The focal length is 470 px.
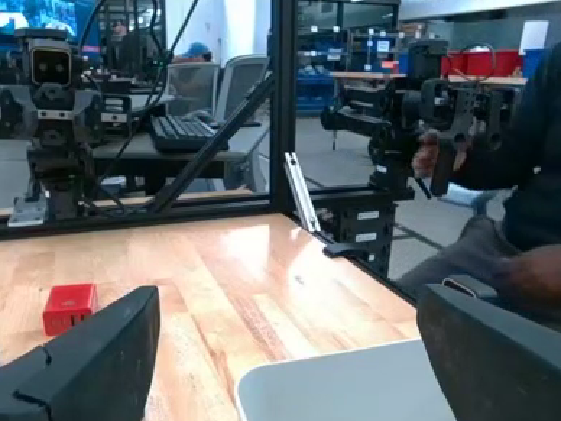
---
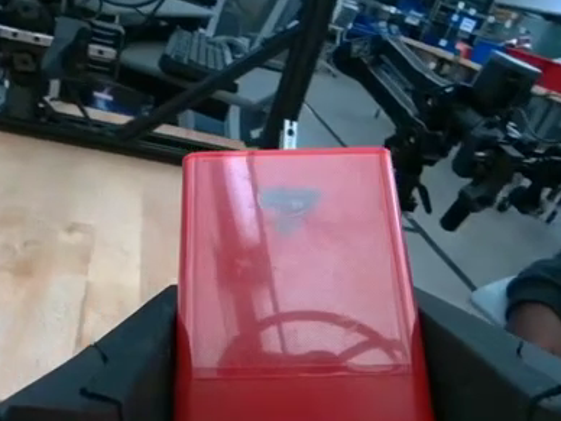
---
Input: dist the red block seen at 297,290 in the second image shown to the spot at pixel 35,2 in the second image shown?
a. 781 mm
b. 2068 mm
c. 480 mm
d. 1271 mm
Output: c
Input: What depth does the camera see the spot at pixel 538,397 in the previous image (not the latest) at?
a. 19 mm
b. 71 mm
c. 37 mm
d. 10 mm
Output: b
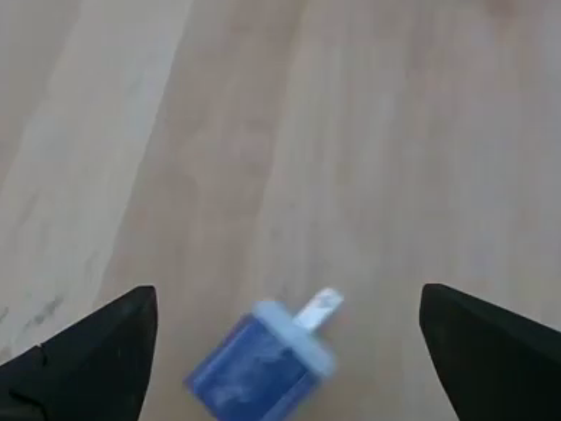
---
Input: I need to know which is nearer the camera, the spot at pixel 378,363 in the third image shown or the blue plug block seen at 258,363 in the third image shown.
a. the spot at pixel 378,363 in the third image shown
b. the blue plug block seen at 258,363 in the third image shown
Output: b
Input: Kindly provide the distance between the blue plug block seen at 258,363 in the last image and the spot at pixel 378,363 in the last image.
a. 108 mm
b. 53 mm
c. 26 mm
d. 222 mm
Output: b
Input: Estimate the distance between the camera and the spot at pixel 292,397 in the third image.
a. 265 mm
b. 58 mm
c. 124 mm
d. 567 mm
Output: c
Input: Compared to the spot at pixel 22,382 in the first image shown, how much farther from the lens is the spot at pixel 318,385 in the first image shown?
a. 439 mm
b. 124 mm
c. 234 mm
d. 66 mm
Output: c
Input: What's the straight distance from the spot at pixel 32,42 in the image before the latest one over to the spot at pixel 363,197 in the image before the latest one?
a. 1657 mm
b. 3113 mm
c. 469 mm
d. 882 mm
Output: c
